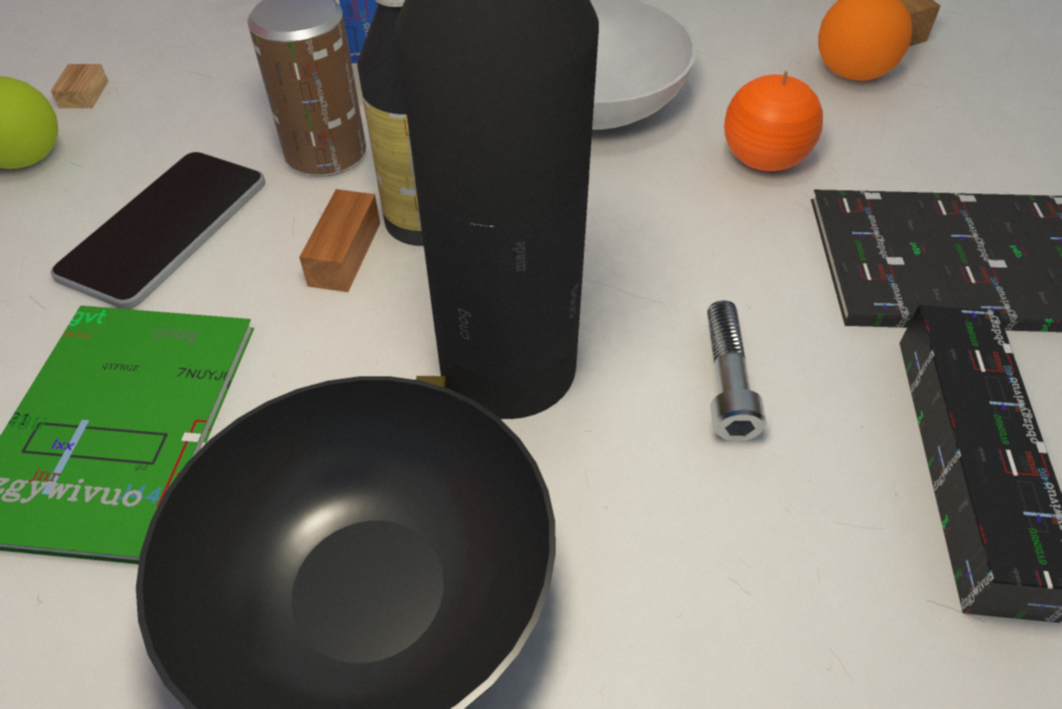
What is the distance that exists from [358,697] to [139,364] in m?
0.261

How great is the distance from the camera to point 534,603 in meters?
0.385

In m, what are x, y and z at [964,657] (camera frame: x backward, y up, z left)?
(-0.420, -0.151, -0.217)

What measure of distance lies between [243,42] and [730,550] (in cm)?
64.7

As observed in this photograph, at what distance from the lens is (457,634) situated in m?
0.419

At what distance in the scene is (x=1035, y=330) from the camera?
55.9cm

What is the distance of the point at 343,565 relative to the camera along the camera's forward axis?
44.7 cm

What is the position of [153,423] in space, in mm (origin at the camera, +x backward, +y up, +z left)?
(-499, -41, 224)

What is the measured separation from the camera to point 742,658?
419 mm

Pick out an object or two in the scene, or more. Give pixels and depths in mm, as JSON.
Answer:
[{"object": "phone", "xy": [158, 230], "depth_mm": 611}, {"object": "bolt", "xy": [732, 379], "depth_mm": 502}]

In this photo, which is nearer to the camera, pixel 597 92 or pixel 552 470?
pixel 552 470

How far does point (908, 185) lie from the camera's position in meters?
0.658

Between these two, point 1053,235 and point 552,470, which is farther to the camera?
point 1053,235

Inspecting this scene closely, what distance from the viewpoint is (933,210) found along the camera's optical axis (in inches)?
24.53

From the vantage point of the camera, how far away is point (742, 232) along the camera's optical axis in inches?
24.53

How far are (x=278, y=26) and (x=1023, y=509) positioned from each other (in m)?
0.543

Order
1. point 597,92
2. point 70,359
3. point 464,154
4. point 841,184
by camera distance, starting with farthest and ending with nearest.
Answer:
1. point 597,92
2. point 841,184
3. point 70,359
4. point 464,154

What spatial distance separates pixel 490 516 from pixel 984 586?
249 millimetres
